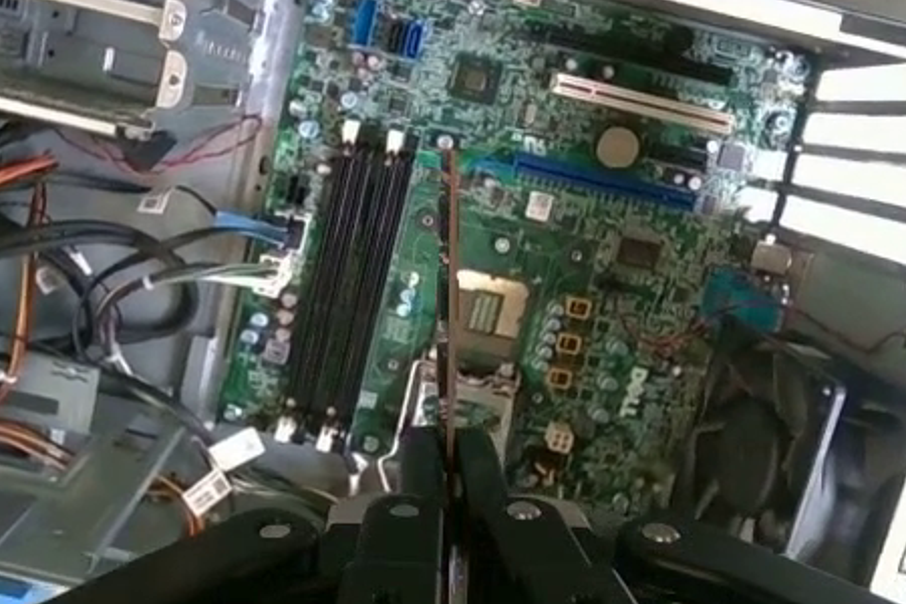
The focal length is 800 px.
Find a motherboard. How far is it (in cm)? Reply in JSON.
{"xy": [613, 129], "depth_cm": 37.6}
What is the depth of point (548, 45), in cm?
37.7
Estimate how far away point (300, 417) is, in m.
0.39
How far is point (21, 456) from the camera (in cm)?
37.1
